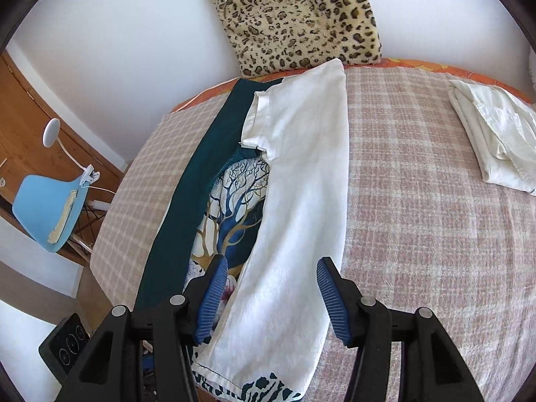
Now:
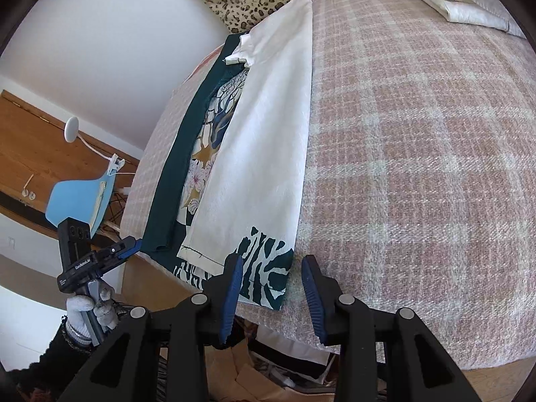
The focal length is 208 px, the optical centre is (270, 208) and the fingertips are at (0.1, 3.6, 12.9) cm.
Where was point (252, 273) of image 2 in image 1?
out of view
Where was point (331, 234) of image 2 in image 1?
[333, 388]
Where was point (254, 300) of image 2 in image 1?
out of view
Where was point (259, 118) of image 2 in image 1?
[285, 270]
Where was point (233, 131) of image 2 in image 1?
[256, 273]
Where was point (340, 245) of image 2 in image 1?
[337, 395]
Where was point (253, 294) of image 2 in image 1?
out of view
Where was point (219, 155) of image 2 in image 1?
[240, 294]
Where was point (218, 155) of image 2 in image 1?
[239, 293]
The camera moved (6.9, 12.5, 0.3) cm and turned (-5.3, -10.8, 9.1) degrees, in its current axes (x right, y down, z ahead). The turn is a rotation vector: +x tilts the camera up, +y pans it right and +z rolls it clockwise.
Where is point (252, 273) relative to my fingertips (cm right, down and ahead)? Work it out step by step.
Same point in image 1: out of view, so can't triangulate
Depth by eye ≈ 13.9 cm
Right of the camera ≈ -1.3 cm
Down from the camera ≈ 4.5 cm
From the fingertips = (right, down, depth) − fingertips = (-1.3, 4.5, 13.9) − (0.1, 3.6, 12.9) = (-1.4, 0.9, 1.0) cm
Would the fingertips close on that exact spot? maybe
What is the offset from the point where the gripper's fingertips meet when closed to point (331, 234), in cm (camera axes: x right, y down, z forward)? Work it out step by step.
Same point in image 1: (333, 388)
Lens distortion: too large to triangulate
Depth by eye ≈ 12.7 cm
Right of the camera ≈ 3.9 cm
Down from the camera ≈ 1.6 cm
From the fingertips = (right, down, depth) − fingertips = (3.9, 1.6, 12.7) − (0.1, 3.6, 12.9) = (3.8, -2.0, -0.2) cm
Would the fingertips close on that exact spot? no
